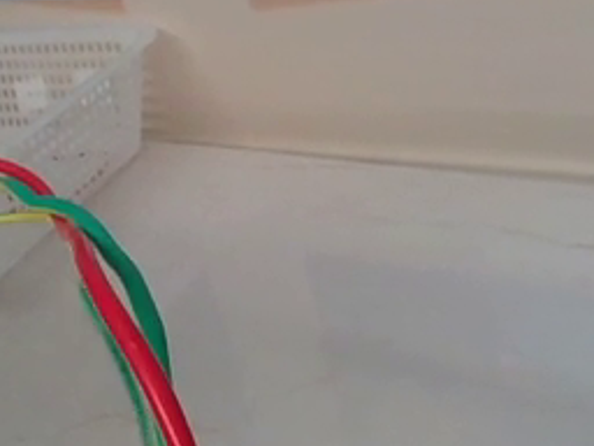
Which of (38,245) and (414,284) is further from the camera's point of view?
(38,245)

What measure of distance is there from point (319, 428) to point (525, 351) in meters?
0.117

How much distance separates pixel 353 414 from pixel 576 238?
0.190 meters

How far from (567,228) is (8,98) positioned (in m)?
0.533

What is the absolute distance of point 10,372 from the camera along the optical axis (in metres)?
0.560

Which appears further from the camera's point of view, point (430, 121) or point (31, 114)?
point (31, 114)

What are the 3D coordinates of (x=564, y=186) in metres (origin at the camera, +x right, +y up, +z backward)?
(0.173, 0.023, -0.617)

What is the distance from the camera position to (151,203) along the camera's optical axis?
71.2cm

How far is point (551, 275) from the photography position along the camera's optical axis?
0.545m

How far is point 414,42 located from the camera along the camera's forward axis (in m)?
0.658

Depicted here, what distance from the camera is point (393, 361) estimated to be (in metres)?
0.506

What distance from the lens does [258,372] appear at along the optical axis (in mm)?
519

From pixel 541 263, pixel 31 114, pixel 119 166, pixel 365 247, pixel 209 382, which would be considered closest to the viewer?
pixel 209 382

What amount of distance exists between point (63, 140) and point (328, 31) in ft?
0.699

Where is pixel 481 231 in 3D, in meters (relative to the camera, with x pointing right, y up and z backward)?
(0.116, -0.005, -0.597)

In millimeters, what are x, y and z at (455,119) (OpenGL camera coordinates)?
(113, 75, -675)

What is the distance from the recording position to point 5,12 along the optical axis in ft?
2.814

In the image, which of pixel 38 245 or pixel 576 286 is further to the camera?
pixel 38 245

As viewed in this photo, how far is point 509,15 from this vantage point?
2.006ft

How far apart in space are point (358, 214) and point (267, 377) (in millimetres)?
169

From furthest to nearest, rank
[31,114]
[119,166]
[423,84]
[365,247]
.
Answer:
[31,114]
[119,166]
[423,84]
[365,247]

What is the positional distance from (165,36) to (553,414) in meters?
0.467

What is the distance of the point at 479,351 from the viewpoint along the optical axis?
19.75 inches
